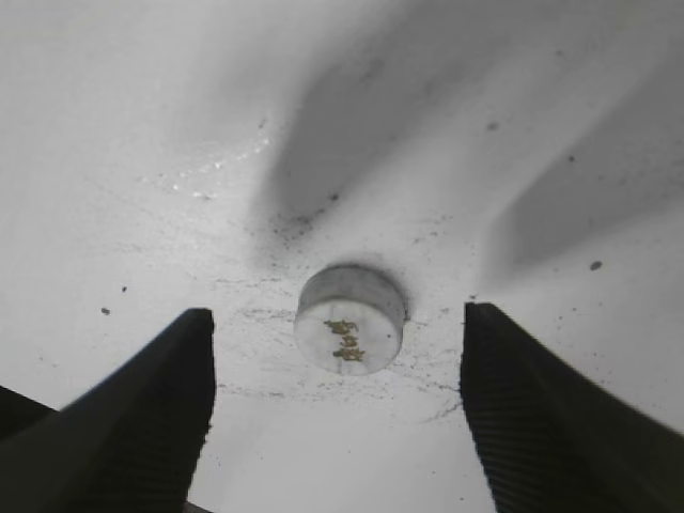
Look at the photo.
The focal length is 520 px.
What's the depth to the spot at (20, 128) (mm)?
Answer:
around 129 mm
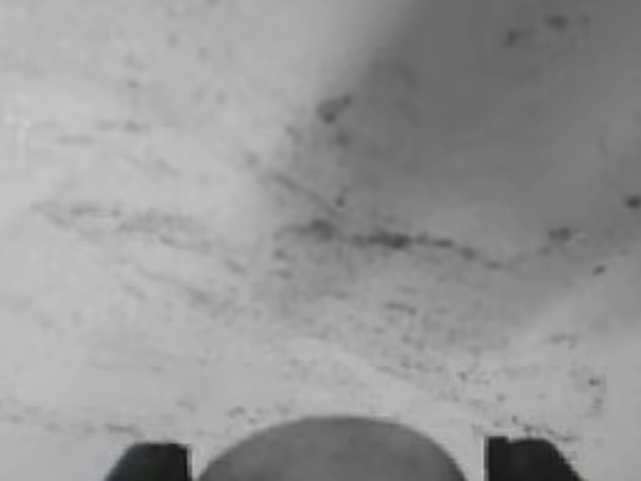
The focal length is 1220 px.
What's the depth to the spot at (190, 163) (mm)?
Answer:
around 133 mm
